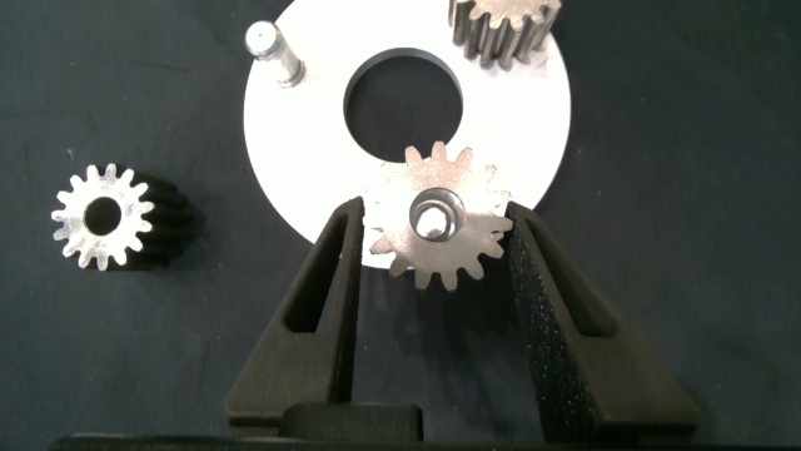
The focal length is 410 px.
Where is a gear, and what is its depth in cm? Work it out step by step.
Pixel: (438, 204)
Endpoints: (388, 184), (501, 256)
Size in the image = √((501 − 388)² + (256 − 184)²) = 134 px
Real size ≈ 3.6 cm
Distance from the camera = focal length × real size / size in the image = 410 × 3.6 / 134 = 11.0 cm
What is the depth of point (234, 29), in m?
0.187
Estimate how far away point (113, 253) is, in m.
0.154
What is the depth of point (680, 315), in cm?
16.5
